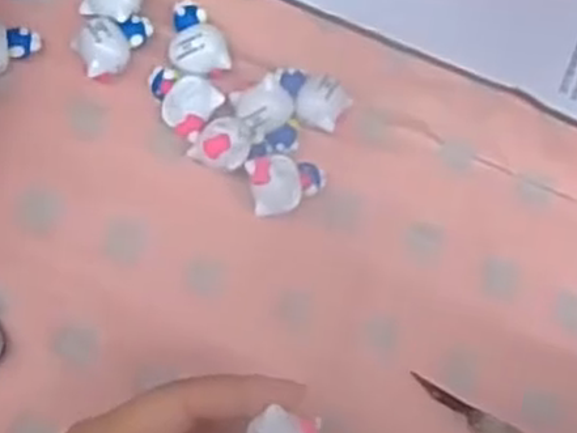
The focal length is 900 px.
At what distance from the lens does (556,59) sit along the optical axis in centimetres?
42.3

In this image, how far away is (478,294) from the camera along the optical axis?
15.87 inches

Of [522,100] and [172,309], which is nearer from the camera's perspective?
[172,309]

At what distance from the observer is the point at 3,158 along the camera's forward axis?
0.383m

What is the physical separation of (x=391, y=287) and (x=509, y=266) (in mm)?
54

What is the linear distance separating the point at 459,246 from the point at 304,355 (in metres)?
0.085

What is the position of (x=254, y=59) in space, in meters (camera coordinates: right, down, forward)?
(-0.016, -0.070, 0.409)

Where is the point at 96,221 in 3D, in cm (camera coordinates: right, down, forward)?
(-8.3, 0.2, 38.2)

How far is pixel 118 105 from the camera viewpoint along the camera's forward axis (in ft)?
1.294

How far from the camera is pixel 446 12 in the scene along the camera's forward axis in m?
0.422

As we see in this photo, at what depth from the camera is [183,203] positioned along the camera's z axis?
388mm

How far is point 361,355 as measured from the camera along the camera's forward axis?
387 millimetres

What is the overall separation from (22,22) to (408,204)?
0.188m

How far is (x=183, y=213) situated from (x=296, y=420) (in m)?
0.112

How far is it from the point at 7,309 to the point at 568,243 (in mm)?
247

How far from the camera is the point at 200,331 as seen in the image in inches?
14.87

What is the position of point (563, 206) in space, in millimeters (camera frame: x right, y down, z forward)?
(121, -4, 418)

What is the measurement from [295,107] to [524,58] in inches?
4.24

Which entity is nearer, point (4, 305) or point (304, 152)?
point (4, 305)

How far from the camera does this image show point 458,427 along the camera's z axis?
1.282 feet

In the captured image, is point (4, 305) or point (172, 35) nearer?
point (4, 305)
